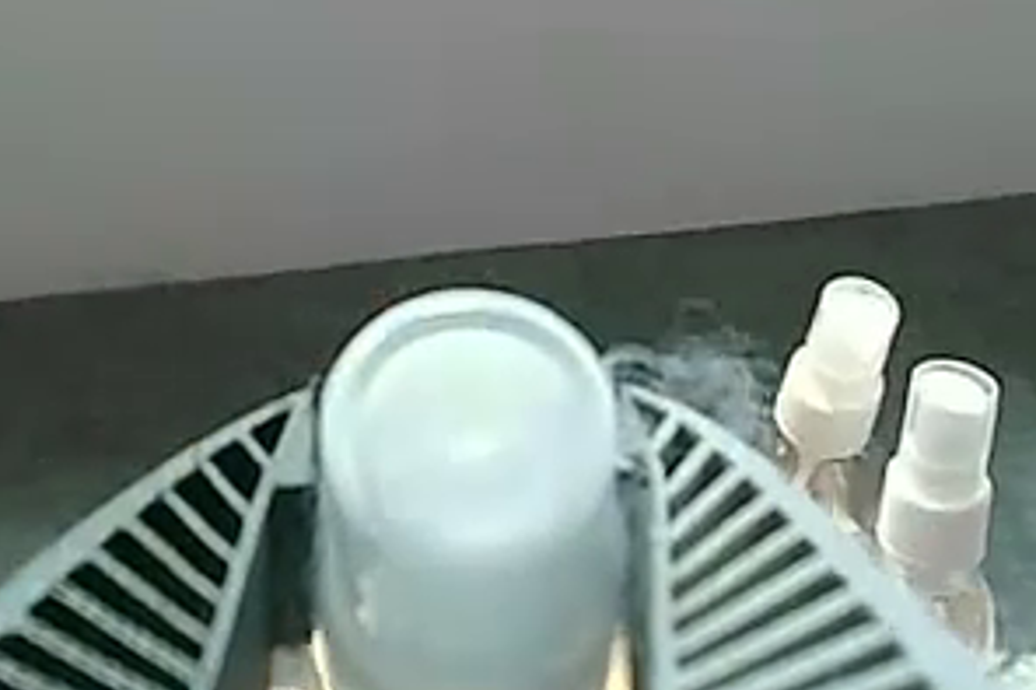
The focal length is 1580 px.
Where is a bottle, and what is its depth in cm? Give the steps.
Position in the image: (936, 513)
Edges: (880, 511), (988, 513)
Apparent size = √((988 − 880)² + (513 − 511)²) = 108 px
Actual size ≈ 2.4 cm
Distance from the camera = focal length × actual size ÷ apparent size = 1580 × 2.4 ÷ 108 = 35.1 cm
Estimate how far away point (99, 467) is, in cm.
47.5
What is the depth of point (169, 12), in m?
0.476
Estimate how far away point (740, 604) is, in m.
0.103
